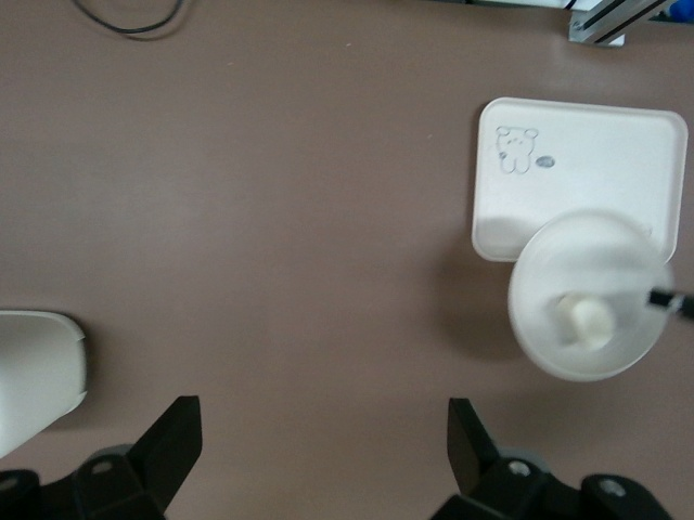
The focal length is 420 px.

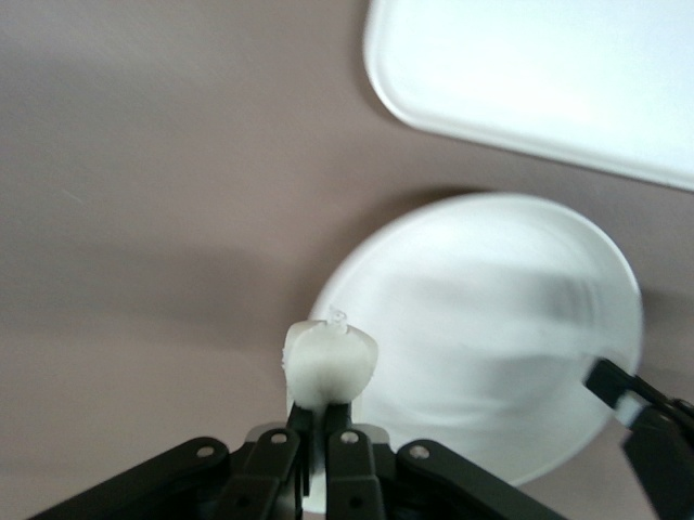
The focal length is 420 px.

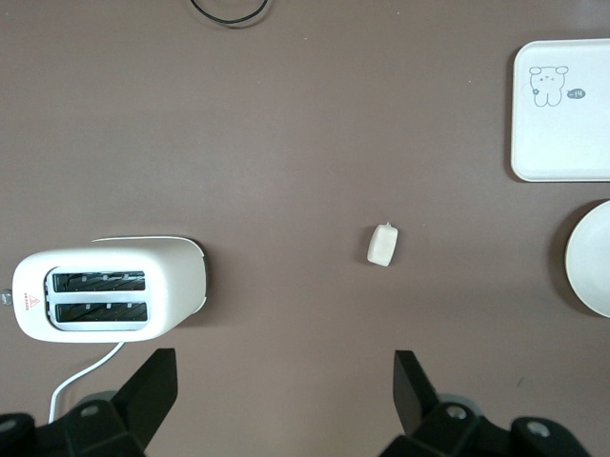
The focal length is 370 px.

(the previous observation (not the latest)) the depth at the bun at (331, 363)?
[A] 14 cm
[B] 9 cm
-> [A]
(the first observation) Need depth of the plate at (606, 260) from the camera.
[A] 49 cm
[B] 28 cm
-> [A]
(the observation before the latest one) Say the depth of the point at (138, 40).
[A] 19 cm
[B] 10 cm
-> [A]
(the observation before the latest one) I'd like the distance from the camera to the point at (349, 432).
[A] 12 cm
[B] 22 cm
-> [A]
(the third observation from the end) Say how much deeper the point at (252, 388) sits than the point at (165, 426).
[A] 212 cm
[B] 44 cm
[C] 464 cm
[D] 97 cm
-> [B]
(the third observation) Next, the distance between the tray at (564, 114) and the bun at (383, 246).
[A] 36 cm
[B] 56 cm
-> [A]
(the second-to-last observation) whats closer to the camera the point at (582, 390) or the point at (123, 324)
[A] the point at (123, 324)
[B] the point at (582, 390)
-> [A]
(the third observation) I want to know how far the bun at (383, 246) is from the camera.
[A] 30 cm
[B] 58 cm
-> [B]
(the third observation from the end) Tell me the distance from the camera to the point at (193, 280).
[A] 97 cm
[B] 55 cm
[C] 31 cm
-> [B]
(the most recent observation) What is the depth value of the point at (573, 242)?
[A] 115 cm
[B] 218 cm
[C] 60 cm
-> [C]
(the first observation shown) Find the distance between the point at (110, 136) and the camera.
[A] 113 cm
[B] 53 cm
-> [B]
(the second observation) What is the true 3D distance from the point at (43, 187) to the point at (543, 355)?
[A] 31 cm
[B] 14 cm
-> [A]
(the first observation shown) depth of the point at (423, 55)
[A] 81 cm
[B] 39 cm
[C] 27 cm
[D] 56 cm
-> [D]
